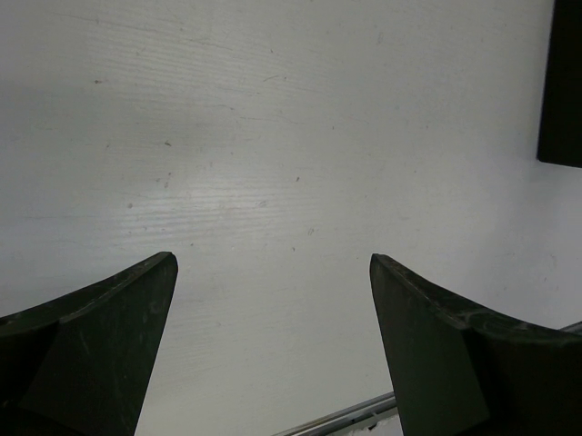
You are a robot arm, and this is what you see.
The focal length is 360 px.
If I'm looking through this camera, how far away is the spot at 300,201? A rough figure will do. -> The spot at 300,201 sits about 0.27 m away.
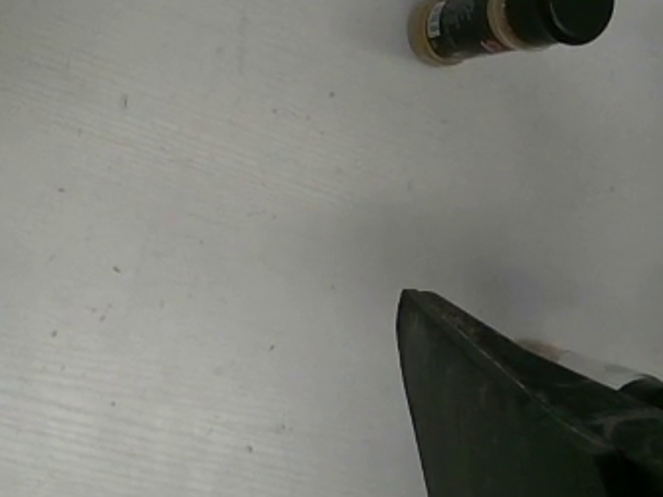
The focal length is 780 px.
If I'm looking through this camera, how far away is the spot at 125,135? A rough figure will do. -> The spot at 125,135 sits about 0.37 m away.
